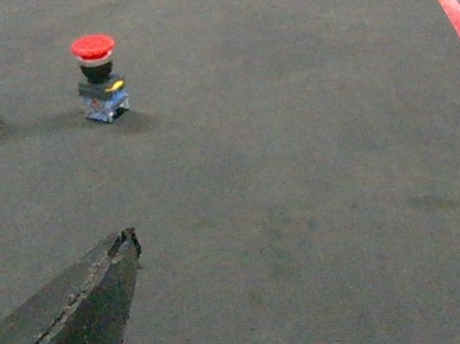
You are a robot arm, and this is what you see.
Alignment to the dark conveyor belt at 361,273, two components please: lateral and vertical.
Right by 1.0 in, down by 8.3 in.

